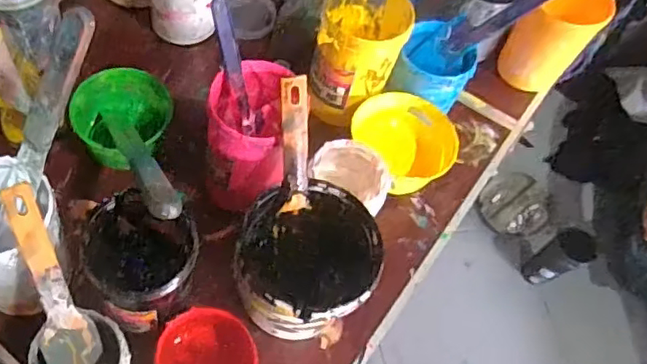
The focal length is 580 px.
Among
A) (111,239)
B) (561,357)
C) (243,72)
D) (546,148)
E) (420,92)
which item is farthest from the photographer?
(546,148)

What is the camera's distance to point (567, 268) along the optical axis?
1.48 m

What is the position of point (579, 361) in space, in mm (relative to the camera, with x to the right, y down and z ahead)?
(546, 395, 1446)

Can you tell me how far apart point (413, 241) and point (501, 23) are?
257 mm

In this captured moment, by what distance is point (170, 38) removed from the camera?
0.76 metres

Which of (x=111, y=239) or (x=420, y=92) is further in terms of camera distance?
(x=420, y=92)

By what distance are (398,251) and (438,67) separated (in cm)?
22.3

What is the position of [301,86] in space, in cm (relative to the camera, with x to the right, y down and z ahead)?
(-2.2, -8.2, 50.4)

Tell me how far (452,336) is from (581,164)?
0.58 metres

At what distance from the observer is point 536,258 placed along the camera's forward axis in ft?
4.94

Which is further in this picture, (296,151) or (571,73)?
(571,73)

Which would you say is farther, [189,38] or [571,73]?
[571,73]

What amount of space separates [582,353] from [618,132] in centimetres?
64.6

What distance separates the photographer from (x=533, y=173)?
5.400 ft

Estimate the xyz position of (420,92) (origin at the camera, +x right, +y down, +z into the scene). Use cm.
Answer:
(10.8, -10.6, 72.2)

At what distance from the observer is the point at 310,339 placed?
59.8 centimetres

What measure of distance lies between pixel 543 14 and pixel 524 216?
35.29 inches

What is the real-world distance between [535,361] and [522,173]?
1.502 feet

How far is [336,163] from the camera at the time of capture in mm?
655

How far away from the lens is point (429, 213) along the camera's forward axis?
70.1cm

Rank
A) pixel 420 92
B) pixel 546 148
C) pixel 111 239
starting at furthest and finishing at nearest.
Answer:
pixel 546 148 → pixel 420 92 → pixel 111 239

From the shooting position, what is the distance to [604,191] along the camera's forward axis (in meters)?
1.64

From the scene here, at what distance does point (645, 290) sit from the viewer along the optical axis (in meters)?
1.49
